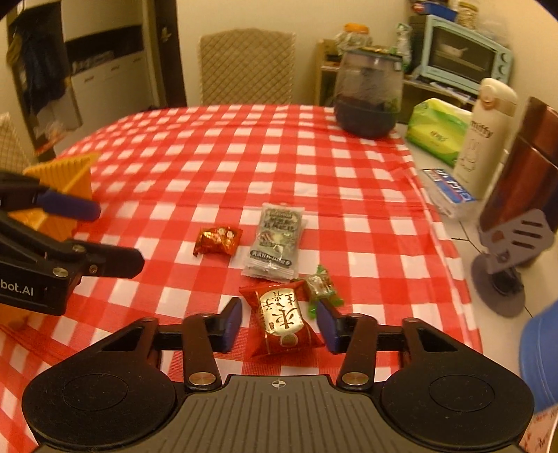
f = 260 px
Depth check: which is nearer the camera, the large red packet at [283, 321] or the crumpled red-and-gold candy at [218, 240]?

The closer one is the large red packet.

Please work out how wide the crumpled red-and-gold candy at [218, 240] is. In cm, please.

Roughly 2.7cm.

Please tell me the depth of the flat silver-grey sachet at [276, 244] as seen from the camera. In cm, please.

About 22.9cm from the camera.

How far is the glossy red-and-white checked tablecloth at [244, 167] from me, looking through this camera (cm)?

Around 35.5cm.

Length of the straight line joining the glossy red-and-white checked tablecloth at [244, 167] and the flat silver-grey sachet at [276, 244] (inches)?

I'd say 6.7in.

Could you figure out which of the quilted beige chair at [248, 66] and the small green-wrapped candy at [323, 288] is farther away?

It would be the quilted beige chair.

